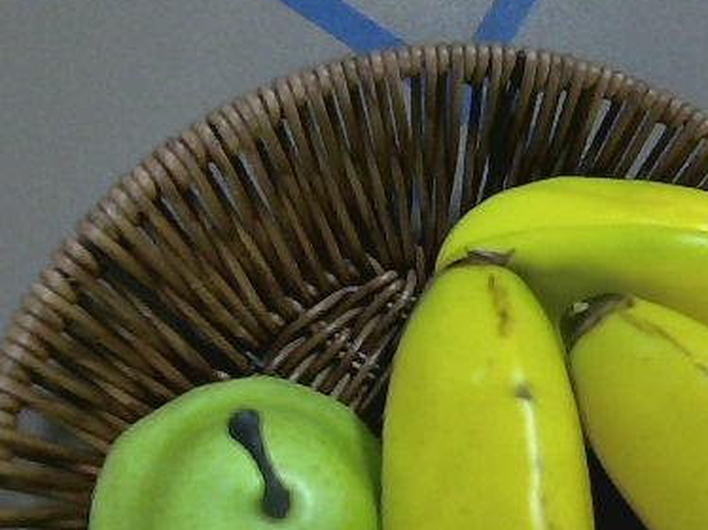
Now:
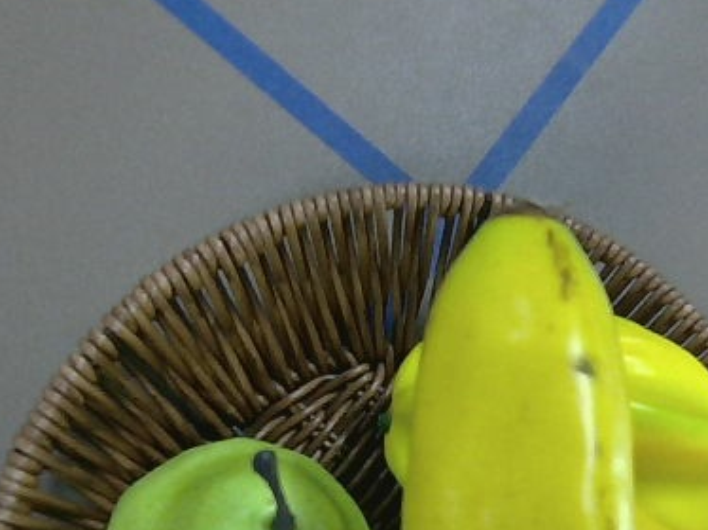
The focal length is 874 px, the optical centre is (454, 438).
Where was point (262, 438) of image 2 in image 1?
[277, 366]
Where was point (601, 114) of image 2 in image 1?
out of view
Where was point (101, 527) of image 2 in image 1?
[96, 476]
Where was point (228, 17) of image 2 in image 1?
out of view
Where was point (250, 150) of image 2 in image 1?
[242, 35]
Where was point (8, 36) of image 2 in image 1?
out of view
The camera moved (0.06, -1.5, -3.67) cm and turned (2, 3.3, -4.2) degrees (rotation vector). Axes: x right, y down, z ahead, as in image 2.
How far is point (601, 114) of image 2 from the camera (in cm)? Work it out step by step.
Same point in image 1: out of view, so can't triangulate
Estimated depth ~ 30.7 cm
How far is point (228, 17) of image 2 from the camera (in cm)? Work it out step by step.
Same point in image 1: out of view, so can't triangulate
Estimated depth ~ 27.0 cm
